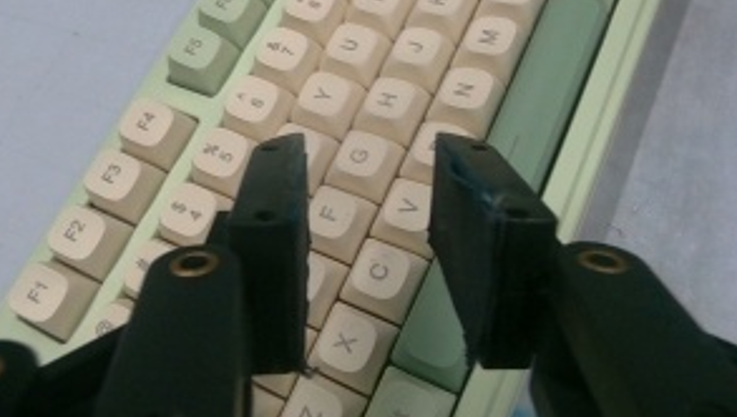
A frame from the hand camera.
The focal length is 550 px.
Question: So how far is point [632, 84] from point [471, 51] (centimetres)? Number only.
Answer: 6

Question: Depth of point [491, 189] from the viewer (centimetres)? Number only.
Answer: 9

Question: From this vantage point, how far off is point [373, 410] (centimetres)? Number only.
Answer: 12

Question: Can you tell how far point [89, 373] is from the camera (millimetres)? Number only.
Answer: 66

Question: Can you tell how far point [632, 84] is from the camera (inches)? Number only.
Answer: 7

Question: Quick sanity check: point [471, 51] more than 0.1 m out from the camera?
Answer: Yep.

